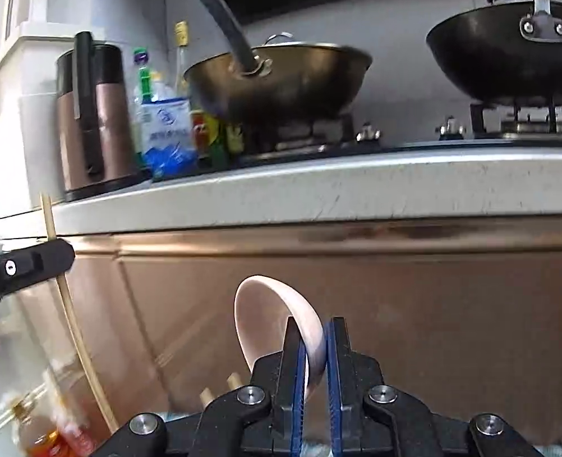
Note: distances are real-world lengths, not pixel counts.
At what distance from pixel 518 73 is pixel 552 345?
13.28 inches

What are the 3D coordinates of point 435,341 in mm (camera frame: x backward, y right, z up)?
(-286, 142, -105)

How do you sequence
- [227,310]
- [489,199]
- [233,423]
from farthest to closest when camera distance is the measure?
[227,310], [489,199], [233,423]

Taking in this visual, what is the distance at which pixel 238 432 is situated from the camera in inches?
2.70

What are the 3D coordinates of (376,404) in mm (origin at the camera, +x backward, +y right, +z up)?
(-73, 22, -42)

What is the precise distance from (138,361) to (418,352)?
419 mm

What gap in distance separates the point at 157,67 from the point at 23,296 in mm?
741

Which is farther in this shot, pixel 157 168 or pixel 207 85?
pixel 157 168

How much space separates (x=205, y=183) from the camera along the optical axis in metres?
0.327

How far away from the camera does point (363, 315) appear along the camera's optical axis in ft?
1.009

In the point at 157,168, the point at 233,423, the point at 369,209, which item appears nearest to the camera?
the point at 233,423

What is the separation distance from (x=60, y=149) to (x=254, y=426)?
604 millimetres

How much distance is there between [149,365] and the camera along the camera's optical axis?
48.0 centimetres

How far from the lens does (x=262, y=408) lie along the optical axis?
0.248ft

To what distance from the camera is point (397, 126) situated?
0.780m

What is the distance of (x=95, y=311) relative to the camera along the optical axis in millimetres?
502

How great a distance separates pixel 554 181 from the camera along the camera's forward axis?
0.199 meters

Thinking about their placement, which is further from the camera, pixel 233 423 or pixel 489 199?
pixel 489 199

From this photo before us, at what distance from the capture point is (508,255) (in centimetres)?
23.7

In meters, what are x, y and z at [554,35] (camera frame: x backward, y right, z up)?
(-0.255, 0.303, 0.228)

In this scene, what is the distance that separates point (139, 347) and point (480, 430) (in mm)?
509

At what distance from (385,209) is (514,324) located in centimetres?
16.2

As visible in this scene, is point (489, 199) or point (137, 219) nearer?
point (489, 199)
